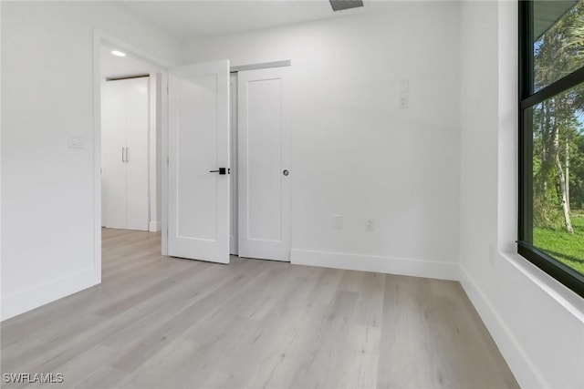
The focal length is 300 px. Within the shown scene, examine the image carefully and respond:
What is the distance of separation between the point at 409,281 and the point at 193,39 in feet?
11.2

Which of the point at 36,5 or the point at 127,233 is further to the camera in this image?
the point at 127,233

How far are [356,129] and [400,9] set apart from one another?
1.13 m

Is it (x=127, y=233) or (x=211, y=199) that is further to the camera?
(x=127, y=233)

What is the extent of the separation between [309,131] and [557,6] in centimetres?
195

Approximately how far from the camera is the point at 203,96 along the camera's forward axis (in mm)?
3049

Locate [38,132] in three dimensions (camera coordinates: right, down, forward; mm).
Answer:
(-1735, -425, 2027)

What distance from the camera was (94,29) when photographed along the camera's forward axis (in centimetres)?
240

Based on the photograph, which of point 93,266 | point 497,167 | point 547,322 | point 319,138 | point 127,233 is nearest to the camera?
point 547,322

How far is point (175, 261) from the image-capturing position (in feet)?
10.2

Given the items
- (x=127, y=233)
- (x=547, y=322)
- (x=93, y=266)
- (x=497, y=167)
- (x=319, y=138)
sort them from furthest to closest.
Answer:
1. (x=127, y=233)
2. (x=319, y=138)
3. (x=93, y=266)
4. (x=497, y=167)
5. (x=547, y=322)

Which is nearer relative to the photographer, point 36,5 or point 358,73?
point 36,5

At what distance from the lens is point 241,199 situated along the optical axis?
3.24m

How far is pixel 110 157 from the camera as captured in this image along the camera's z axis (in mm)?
4961

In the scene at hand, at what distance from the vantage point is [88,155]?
2.38 metres

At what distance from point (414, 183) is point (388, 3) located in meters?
1.61

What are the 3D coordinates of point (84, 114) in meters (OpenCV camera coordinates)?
(-1.64, -0.63, 2.34)

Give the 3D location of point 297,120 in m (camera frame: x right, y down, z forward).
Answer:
(0.05, -0.74, 2.98)

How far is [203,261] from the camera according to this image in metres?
3.11

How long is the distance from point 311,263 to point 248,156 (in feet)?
4.31

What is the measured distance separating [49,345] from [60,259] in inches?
32.7

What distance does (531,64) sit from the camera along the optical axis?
57.7 inches

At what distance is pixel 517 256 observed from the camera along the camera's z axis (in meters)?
1.51
